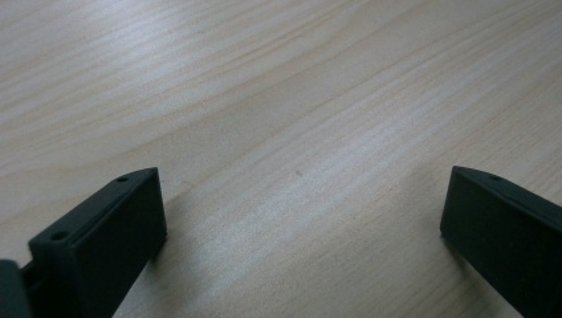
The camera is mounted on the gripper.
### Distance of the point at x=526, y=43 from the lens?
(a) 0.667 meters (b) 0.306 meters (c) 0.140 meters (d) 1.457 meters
(c)

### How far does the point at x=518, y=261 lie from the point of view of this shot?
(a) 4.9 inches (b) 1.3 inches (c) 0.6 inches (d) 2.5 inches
(d)

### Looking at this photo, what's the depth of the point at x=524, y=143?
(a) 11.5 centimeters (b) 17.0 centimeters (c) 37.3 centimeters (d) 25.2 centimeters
(a)

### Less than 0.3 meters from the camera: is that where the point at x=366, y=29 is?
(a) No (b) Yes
(b)

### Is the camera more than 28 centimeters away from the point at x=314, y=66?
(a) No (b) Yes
(a)

